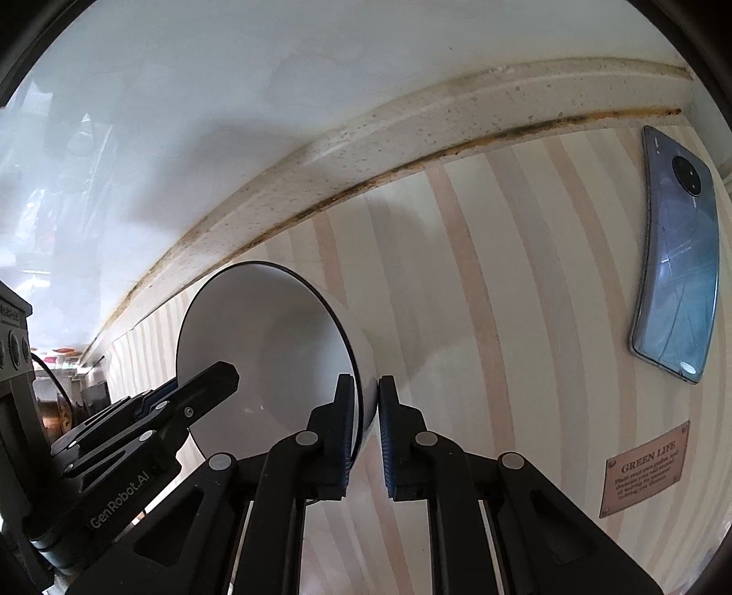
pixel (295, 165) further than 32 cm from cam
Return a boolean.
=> False
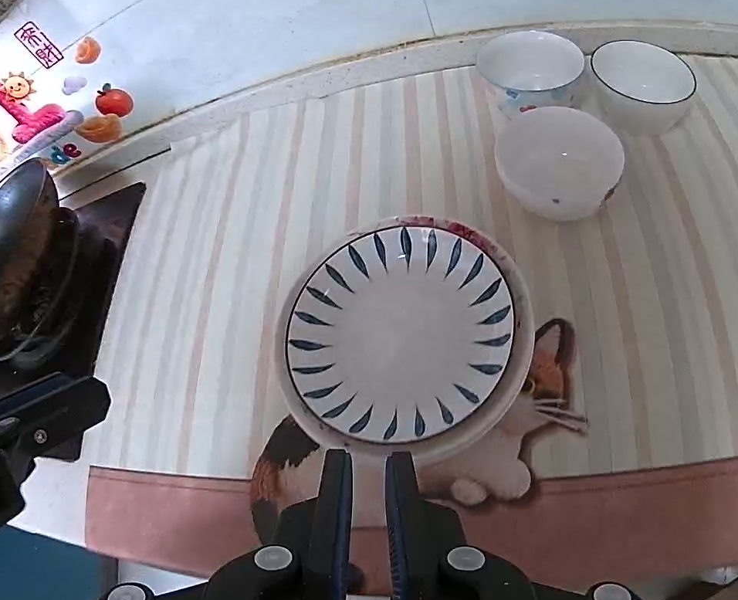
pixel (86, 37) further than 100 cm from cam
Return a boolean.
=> False
